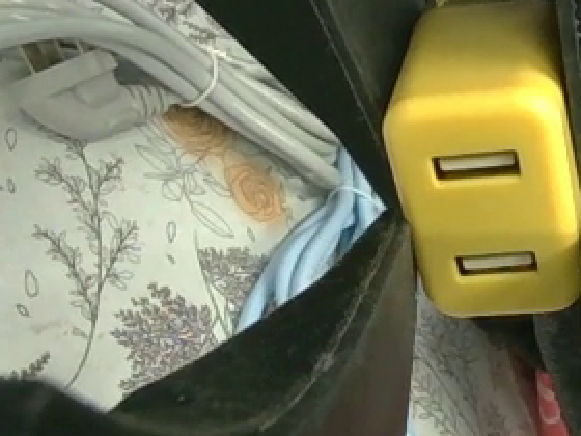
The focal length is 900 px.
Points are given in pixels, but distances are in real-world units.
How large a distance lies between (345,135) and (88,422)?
0.342 feet

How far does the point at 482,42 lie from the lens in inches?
5.27

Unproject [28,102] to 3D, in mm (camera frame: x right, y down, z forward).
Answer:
(-82, -38, 311)

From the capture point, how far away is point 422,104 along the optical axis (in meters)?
0.126

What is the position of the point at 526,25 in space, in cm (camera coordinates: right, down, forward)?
(3.7, -3.0, 13.6)

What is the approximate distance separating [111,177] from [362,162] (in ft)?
0.683

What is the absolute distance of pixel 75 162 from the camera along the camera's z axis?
33.2 centimetres

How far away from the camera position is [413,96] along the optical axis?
0.419 ft

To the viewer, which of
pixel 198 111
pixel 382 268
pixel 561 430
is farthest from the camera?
pixel 561 430

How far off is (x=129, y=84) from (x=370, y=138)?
213 mm

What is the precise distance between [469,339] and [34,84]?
23.2 centimetres

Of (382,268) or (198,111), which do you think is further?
(198,111)

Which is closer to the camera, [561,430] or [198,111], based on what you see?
[198,111]

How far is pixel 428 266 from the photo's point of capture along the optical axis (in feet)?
0.466

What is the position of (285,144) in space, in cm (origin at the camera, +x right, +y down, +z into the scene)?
(-0.1, -3.0, 36.7)

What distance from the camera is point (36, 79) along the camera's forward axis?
306 millimetres

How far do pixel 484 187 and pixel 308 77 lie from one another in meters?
0.030

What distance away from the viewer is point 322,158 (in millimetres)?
372

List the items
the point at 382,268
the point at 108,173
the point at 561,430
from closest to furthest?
the point at 382,268, the point at 108,173, the point at 561,430

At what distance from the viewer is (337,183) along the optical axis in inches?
15.38

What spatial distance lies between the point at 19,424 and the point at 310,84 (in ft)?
0.329

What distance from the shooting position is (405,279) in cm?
12.3

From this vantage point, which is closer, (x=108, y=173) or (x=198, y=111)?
(x=108, y=173)
